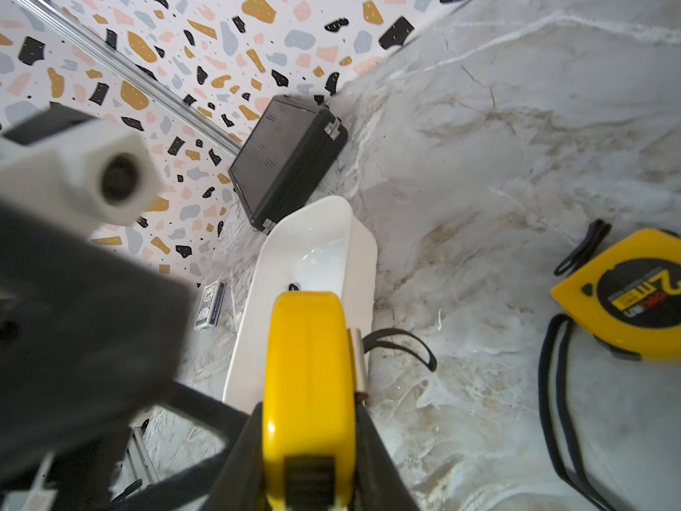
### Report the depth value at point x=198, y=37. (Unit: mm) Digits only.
549

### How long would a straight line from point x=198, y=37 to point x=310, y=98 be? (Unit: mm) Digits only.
250

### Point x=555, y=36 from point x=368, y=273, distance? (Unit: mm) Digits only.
262

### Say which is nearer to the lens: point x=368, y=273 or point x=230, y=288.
point x=368, y=273

